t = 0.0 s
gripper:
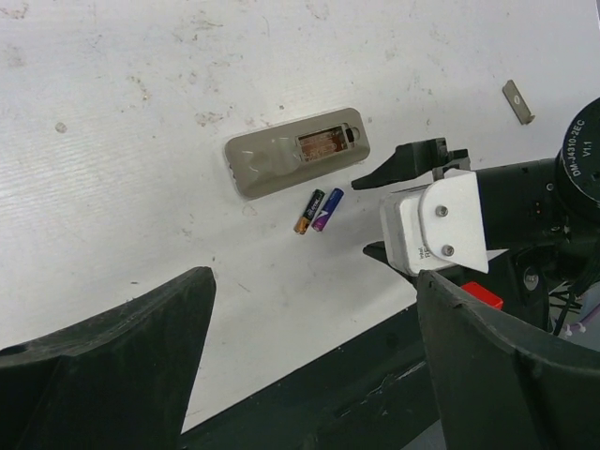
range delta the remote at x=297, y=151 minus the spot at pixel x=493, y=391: 26.1 cm
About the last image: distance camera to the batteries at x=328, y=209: 36.5 cm
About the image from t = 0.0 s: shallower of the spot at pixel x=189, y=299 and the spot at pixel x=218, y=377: The spot at pixel x=189, y=299
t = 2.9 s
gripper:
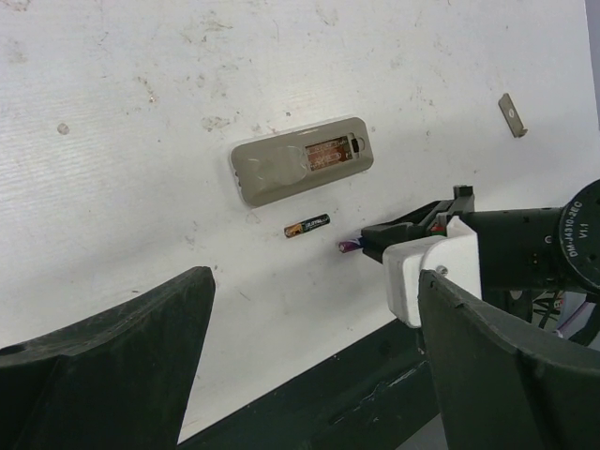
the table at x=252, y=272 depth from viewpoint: 33.8 cm
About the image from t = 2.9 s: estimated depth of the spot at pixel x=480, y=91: 47.8 cm
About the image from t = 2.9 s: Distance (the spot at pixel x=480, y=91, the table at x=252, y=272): 35.6 cm
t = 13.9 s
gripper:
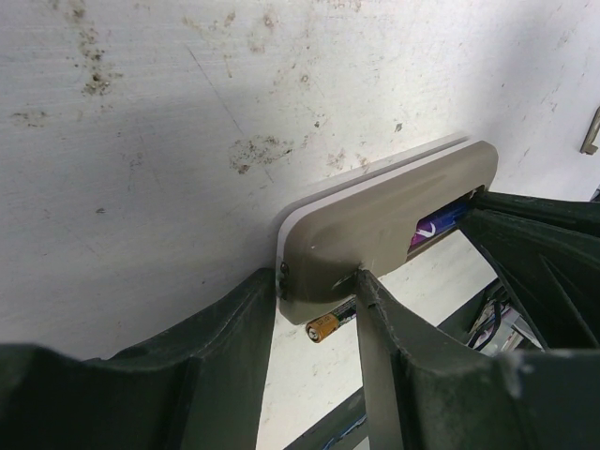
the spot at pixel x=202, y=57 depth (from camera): 9.3 cm
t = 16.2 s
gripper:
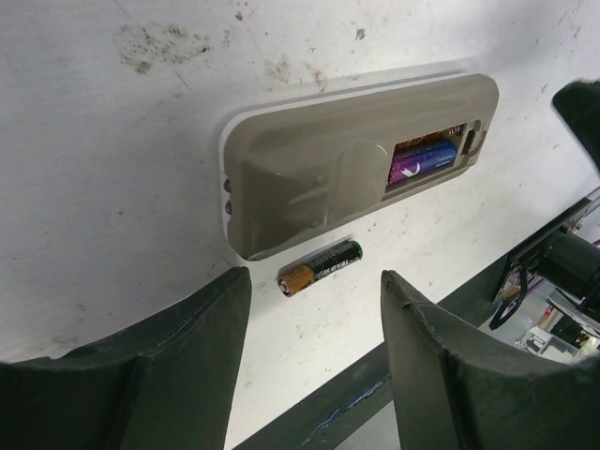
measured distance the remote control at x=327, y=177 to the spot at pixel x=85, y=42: 7.2 cm
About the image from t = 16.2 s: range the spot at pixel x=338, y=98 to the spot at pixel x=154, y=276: 8.3 cm
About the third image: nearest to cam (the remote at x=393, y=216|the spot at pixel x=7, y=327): The spot at pixel x=7, y=327
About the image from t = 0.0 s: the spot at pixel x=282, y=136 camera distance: 33.4 cm
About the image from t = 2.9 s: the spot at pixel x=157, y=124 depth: 30.0 cm
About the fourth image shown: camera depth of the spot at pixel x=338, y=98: 12.9 cm
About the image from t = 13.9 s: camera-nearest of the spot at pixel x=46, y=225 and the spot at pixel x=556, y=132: The spot at pixel x=46, y=225
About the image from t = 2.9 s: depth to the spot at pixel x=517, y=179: 52.0 cm
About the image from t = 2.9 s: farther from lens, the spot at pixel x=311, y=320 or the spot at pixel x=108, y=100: The spot at pixel x=311, y=320
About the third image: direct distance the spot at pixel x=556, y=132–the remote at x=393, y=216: 23.4 cm
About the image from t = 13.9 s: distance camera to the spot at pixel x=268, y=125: 11.5 cm
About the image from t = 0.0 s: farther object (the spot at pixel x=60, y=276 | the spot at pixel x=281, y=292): The spot at pixel x=281, y=292
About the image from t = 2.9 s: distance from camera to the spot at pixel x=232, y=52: 32.6 cm
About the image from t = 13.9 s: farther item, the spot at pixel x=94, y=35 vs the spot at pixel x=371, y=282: The spot at pixel x=371, y=282
